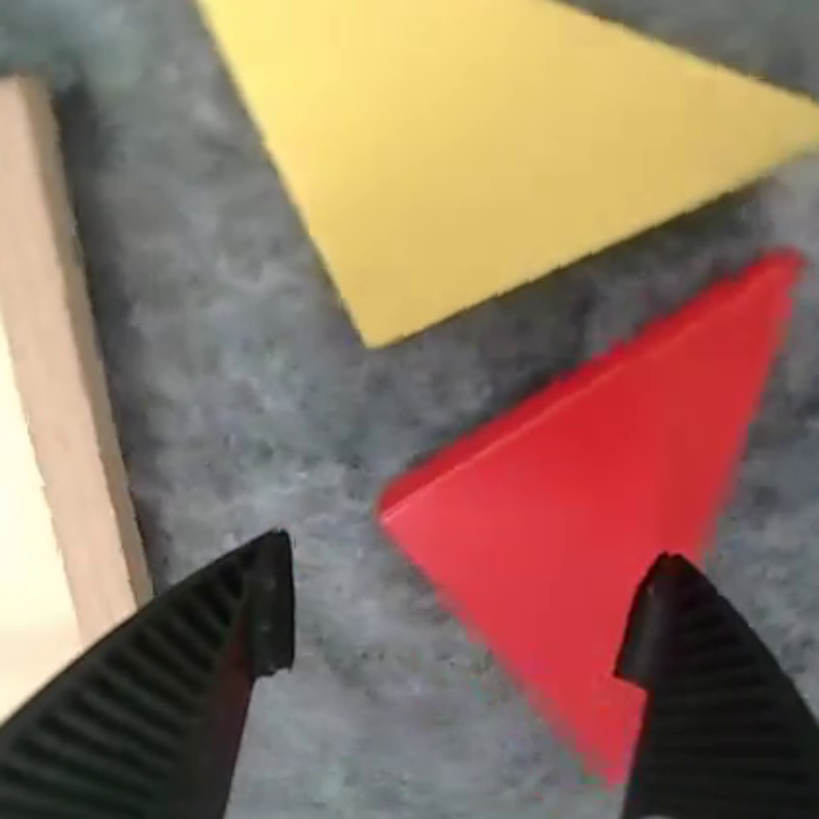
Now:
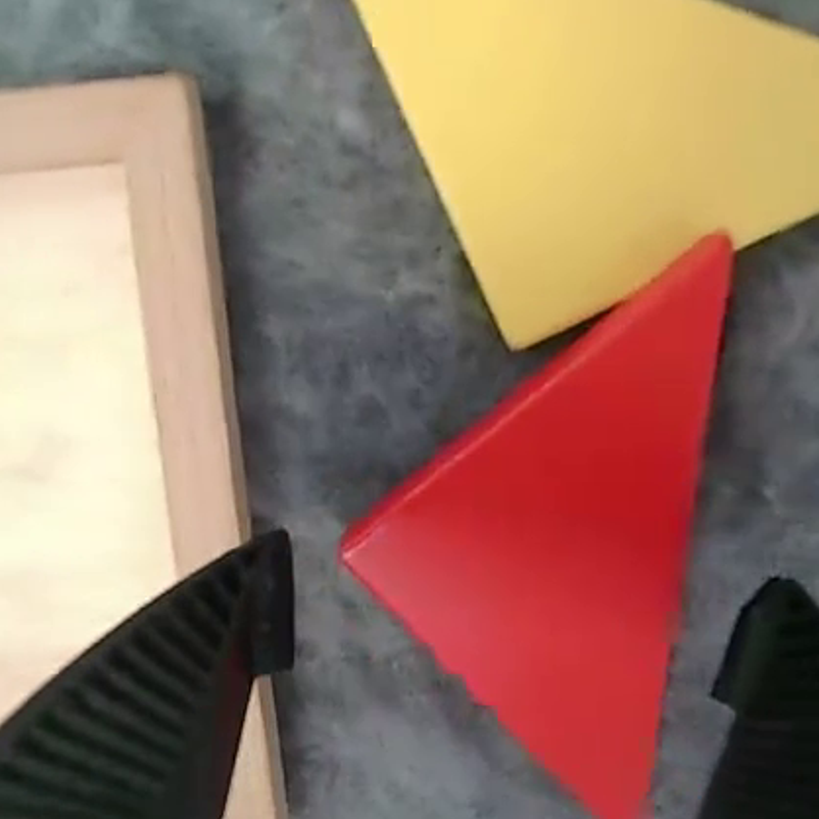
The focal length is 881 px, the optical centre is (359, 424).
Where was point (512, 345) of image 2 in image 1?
[368, 342]
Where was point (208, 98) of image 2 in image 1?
[57, 90]
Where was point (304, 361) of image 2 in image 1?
[176, 350]
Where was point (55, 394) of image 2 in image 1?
out of view
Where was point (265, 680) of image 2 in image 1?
hidden
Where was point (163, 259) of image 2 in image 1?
[20, 261]
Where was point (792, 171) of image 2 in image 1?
[640, 172]
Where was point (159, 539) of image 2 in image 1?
[45, 519]
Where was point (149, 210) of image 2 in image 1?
[2, 212]
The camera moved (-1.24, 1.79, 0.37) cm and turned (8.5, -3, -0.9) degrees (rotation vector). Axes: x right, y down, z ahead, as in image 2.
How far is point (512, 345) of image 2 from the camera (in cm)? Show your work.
Match in image 1: (368, 342)
Lens distortion: small
Without the rotation = (368, 342) rotated by (-8.5, 3, 0.9) degrees = (414, 473)
Disparity in y = 473 - 345 = 128 px
Pixels from centre = 473 - 424 = 49 px
Depth = (focal length × move down - pixels from centre × move ahead) / disparity = (881 × 1.79 - 49 × 0.37) / 128 = (1576.99 - 18.13) / 128 = 1558.86 / 128 = 12.2 cm
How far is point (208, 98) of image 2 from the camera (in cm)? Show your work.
Match in image 1: (57, 90)
Lens distortion: small
Without the rotation = (57, 90) rotated by (-8.5, 3, 0.9) degrees = (123, 233)
Disparity in y = 233 - 98 = 135 px
Pixels from centre = 233 - 424 = -191 px
Depth = (focal length × move down - pixels from centre × move ahead) / disparity = (881 × 1.79 - (-191) × 0.37) / 135 = (1576.99 - (-70.67)) / 135 = 1647.66 / 135 = 12.2 cm
